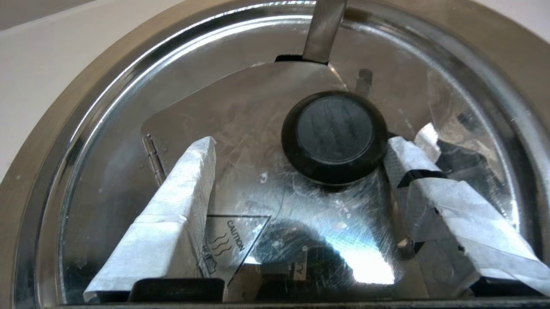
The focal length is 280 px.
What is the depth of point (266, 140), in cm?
13.8
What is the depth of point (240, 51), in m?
0.17
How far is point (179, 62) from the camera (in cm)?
16.8
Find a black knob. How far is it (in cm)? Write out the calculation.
Pixel: (354, 131)
Edges: (329, 184), (338, 91)
Span in the image = √((338 - 329)² + (184 - 91)²) = 93 px
Actual span ≈ 4.0 cm
Distance from the camera = focal length · actual span / span in the image = 280 · 4.0 / 93 = 12.0 cm
